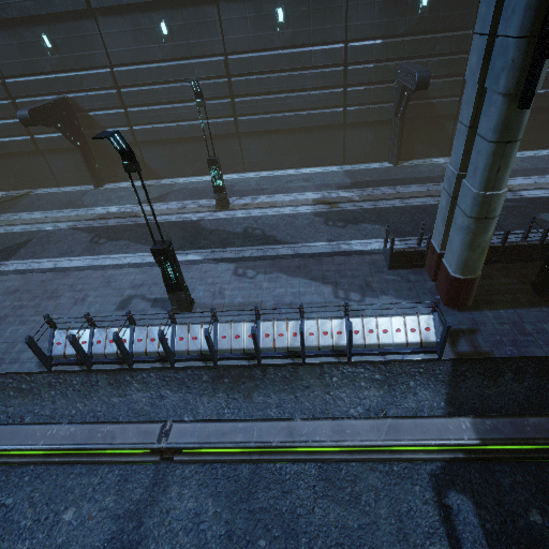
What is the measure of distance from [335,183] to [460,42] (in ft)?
28.5

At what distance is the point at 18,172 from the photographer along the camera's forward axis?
22.2 m

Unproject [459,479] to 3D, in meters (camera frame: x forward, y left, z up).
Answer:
(7.32, -4.11, -4.56)

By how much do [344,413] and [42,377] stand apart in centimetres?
858

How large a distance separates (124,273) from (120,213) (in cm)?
595

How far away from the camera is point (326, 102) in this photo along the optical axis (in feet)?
60.9

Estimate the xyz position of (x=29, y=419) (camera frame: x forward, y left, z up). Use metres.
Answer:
(9.68, 6.86, -4.09)

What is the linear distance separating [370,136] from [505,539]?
1857cm

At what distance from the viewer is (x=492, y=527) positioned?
656 cm

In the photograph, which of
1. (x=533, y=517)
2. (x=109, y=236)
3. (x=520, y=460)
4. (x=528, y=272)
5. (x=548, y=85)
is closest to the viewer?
(x=533, y=517)

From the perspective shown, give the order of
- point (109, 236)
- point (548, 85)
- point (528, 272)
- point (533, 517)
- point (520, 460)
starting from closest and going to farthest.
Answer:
point (533, 517) → point (520, 460) → point (528, 272) → point (109, 236) → point (548, 85)

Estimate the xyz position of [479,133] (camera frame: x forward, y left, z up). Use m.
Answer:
(7.78, -4.67, 3.19)

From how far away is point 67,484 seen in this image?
8.26m

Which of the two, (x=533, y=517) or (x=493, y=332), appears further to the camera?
(x=493, y=332)

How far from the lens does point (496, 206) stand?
8033 mm

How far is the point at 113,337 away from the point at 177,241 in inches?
274

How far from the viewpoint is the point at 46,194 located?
21643 millimetres

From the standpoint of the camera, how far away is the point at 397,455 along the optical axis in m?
7.70

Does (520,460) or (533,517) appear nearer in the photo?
(533,517)

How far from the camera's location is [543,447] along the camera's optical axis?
24.5ft

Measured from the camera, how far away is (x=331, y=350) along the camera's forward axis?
907 centimetres

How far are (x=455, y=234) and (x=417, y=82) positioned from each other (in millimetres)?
8938

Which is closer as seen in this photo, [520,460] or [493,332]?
[520,460]
